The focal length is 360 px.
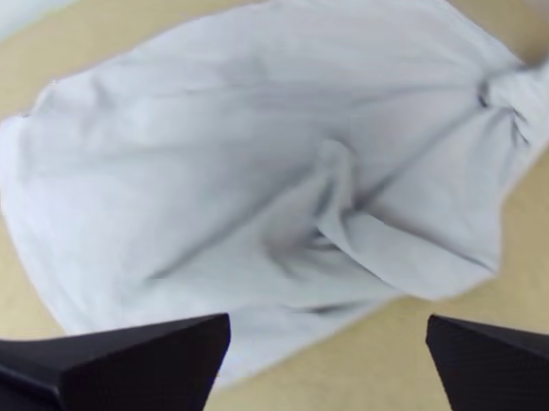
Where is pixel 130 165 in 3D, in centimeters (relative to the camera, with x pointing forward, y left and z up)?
(25.8, 11.2, 3.2)

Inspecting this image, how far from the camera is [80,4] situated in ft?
1.156

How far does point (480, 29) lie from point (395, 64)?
187mm

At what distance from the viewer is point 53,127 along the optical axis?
268 mm

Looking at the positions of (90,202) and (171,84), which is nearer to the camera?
(90,202)

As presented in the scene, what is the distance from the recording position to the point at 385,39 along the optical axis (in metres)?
0.365

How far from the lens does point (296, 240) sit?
247mm

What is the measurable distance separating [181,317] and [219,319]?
0.128m

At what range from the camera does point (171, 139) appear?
0.271m

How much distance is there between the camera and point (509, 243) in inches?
10.54

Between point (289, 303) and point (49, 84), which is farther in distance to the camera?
point (49, 84)

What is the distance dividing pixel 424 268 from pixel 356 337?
71mm

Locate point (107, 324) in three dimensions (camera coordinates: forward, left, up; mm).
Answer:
(207, 113, -75)

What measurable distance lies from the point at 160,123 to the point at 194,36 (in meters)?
0.120

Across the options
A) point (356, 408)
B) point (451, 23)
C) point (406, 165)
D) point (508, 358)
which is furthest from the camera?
point (451, 23)

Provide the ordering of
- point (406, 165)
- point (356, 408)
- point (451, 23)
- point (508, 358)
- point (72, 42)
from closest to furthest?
point (508, 358)
point (356, 408)
point (406, 165)
point (72, 42)
point (451, 23)

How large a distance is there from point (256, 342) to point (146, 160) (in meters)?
0.157

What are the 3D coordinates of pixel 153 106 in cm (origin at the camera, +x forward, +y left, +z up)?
(28.5, 10.5, 8.6)

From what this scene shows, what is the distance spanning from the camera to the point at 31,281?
211mm

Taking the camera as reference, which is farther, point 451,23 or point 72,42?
point 451,23

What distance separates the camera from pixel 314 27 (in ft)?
1.178

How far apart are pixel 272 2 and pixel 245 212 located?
276 millimetres

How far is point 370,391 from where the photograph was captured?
0.672 feet
